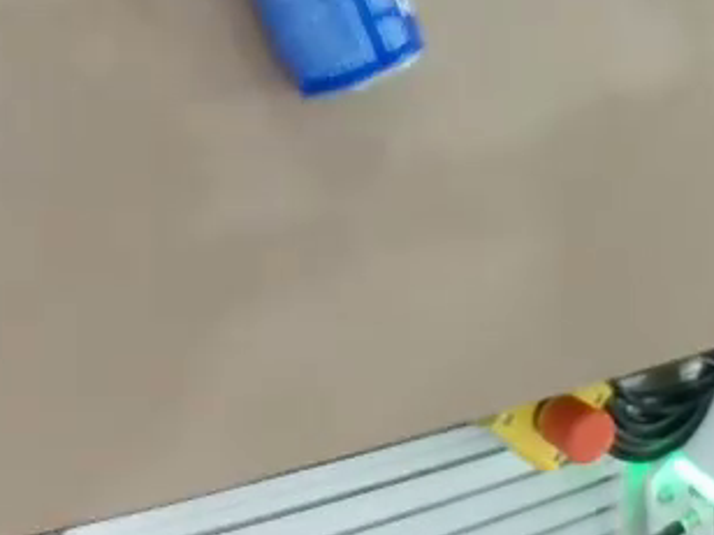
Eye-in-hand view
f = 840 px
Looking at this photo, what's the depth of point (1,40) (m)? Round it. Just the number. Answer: 0.29
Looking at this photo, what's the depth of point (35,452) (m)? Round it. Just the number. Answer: 0.33
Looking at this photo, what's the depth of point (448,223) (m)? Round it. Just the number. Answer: 0.38
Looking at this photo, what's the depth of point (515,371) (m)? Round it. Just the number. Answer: 0.42
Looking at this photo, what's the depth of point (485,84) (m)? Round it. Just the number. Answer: 0.38
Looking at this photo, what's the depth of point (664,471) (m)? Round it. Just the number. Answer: 0.64
